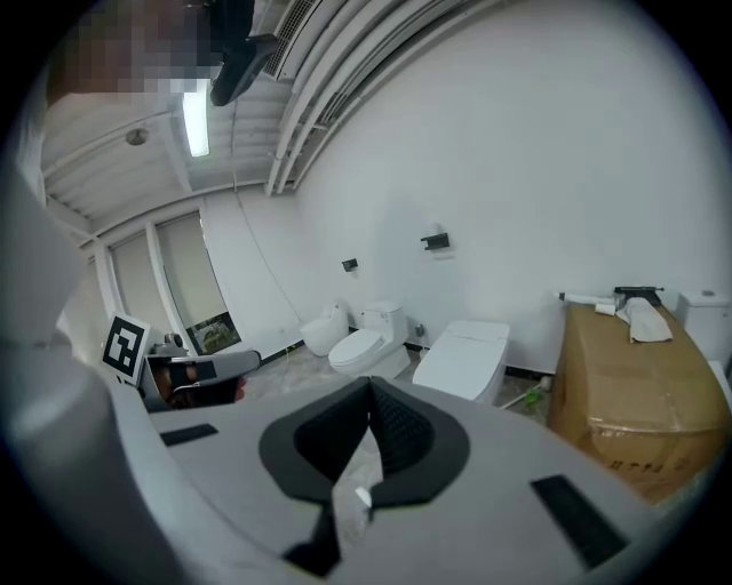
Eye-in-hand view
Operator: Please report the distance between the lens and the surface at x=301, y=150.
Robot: roughly 2.03 m
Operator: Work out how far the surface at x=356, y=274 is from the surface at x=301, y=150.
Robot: roughly 2.07 m
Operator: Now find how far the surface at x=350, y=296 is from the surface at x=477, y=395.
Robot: roughly 1.98 m
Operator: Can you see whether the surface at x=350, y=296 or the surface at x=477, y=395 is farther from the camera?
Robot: the surface at x=350, y=296
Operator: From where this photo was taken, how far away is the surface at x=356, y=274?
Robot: roughly 2.11 m
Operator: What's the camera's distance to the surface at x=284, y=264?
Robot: roughly 2.65 m
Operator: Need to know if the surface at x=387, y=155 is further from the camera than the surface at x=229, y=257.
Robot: no
